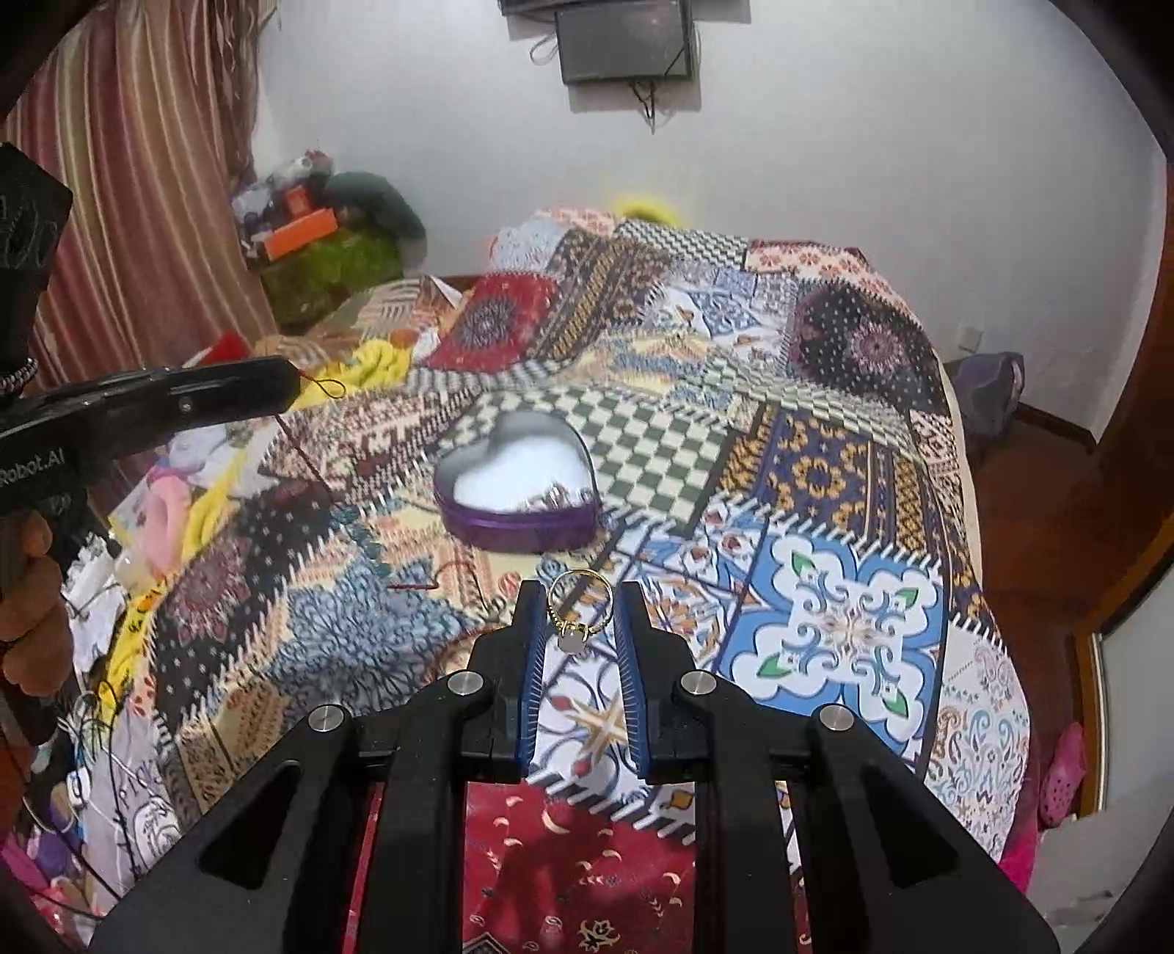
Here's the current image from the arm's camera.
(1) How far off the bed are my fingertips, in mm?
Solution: I'd estimate 99 mm.
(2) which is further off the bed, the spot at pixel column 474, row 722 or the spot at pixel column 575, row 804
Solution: The spot at pixel column 474, row 722 is higher.
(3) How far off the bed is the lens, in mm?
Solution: It's 216 mm up.
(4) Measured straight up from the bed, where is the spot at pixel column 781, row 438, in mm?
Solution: It's 0 mm up.
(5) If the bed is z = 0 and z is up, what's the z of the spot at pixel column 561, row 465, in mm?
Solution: It's 21 mm up.
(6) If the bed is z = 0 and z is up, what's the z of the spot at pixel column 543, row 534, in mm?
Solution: Its height is 17 mm.
